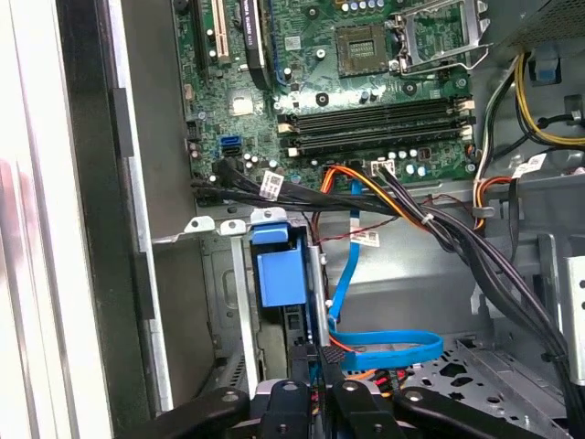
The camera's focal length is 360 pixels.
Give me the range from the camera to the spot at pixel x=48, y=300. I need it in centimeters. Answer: 34.9 centimeters.
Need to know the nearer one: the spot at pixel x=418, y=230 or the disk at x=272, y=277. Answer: The disk at x=272, y=277.
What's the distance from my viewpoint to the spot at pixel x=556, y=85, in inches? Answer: 12.3 inches.
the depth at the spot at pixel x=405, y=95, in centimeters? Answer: 30.8 centimeters.
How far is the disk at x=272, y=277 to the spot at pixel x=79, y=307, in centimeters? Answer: 26.5 centimeters.
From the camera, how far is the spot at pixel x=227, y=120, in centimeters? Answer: 31.5 centimeters.
